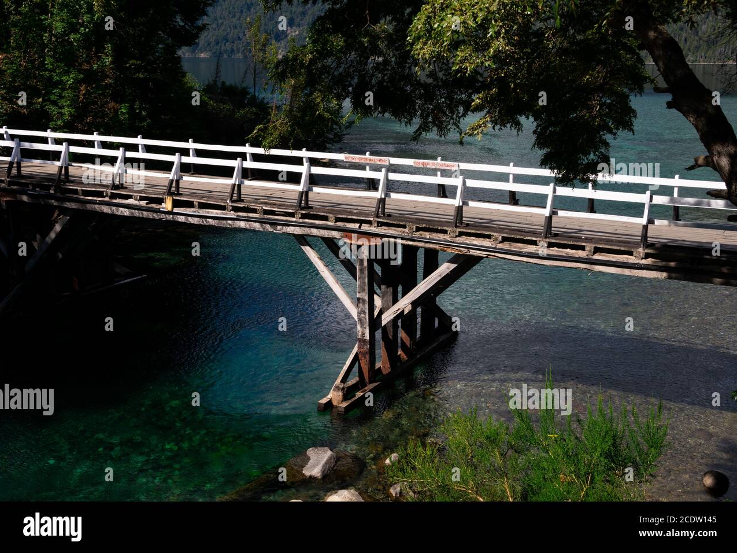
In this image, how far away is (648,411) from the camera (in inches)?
627

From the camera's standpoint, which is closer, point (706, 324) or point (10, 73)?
point (706, 324)

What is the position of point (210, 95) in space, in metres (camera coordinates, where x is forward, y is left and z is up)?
(48.30, 10.35, 11.80)

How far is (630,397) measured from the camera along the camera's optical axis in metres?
16.6

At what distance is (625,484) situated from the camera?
1044cm

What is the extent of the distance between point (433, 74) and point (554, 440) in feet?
27.3

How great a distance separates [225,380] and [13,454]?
484 cm

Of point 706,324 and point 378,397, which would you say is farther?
point 706,324

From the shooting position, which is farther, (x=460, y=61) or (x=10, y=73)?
(x=10, y=73)

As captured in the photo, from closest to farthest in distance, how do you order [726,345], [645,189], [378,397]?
[378,397] → [726,345] → [645,189]

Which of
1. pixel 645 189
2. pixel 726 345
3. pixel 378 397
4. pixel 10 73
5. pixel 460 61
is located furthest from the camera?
pixel 645 189

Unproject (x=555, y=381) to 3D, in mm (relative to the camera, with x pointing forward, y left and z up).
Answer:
(17320, -4376, -2460)

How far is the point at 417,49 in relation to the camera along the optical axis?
12.2 m

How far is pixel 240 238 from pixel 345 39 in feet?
54.6

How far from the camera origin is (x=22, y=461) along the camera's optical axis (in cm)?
1422

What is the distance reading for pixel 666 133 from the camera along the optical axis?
59.2 metres

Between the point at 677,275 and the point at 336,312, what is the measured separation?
11.3 metres

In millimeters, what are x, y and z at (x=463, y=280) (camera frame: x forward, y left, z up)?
(24791, -3199, -126)

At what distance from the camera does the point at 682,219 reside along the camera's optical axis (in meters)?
32.6

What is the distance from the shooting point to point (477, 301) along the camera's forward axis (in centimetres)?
2273

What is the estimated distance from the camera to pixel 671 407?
16.3m

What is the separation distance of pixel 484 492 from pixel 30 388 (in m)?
11.6
